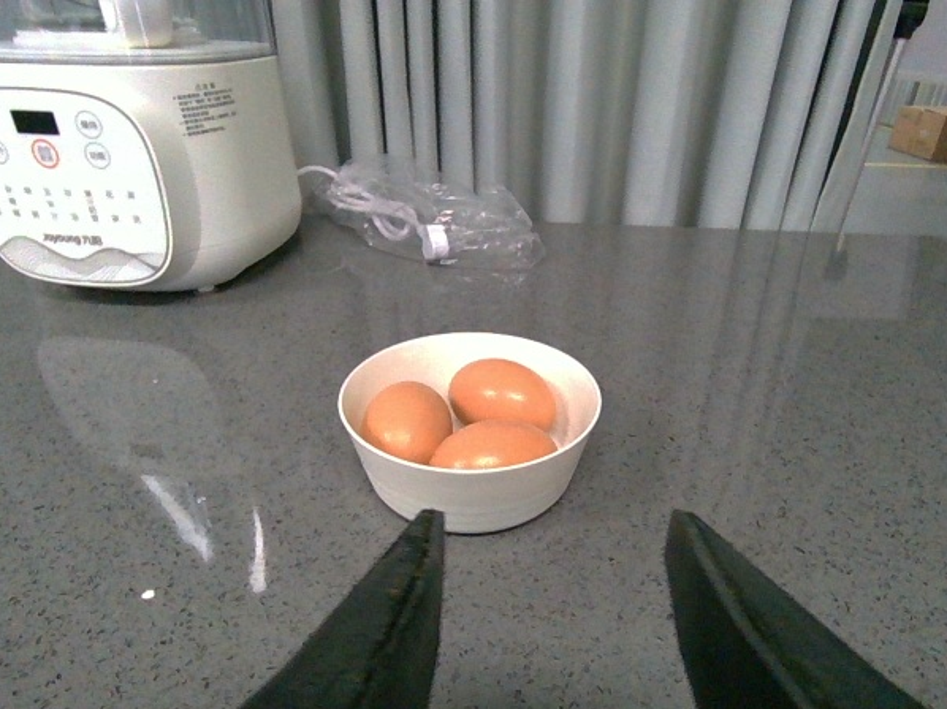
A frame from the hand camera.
The forward distance from the fingertips along the approach axis to the egg at (490, 388) is 19.0 centimeters.
In this image, the white bowl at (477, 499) sits on the gripper's left.
Seen from the wrist camera, the egg at (490, 388) is offset from the fingertips by 1.0 centimeters to the left.
